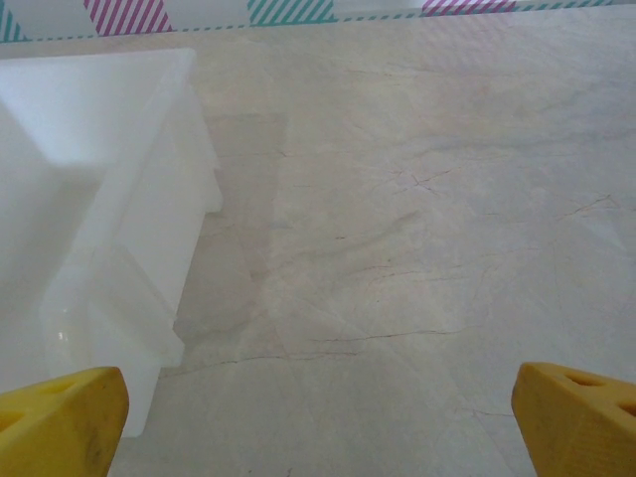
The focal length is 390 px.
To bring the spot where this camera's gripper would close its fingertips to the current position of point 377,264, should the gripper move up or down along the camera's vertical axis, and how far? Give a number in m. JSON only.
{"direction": "up", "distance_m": 0.023}

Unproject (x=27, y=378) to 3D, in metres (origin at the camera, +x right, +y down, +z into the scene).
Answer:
(-0.126, 0.061, 0.171)

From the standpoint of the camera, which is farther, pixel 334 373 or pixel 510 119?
pixel 510 119

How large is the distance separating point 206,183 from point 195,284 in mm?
56

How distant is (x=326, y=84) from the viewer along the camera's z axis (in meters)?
0.30

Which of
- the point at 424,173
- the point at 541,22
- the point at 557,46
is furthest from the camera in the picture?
the point at 541,22

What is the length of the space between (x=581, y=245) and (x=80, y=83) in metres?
0.26

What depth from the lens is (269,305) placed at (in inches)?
7.24

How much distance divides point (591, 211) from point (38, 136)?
12.07 inches

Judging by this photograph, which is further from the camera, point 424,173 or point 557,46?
point 557,46

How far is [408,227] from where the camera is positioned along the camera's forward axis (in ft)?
0.67

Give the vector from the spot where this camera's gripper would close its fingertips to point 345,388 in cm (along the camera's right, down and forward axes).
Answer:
(1.1, 2.5, 6.4)

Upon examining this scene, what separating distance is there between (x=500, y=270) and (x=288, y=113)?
17.8 cm

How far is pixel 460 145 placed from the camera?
24.2cm

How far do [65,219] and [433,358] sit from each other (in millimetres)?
218

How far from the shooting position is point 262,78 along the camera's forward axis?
316 mm

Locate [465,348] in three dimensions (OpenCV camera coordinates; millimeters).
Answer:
(64, 45, 162)

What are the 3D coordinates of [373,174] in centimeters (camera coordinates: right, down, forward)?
(3.6, -3.9, 23.3)

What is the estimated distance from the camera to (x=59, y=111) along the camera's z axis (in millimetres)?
212

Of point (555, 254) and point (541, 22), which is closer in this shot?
point (555, 254)

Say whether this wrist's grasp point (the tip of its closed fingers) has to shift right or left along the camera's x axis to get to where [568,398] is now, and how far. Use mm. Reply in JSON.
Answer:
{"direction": "right", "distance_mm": 48}

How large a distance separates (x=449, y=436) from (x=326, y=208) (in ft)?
0.41

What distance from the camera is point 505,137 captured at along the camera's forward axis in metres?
0.24

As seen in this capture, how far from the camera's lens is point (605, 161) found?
222 mm

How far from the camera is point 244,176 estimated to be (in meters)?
0.24

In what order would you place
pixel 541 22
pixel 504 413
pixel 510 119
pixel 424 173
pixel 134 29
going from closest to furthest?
pixel 504 413 < pixel 424 173 < pixel 510 119 < pixel 541 22 < pixel 134 29

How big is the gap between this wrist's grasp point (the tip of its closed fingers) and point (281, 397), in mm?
71
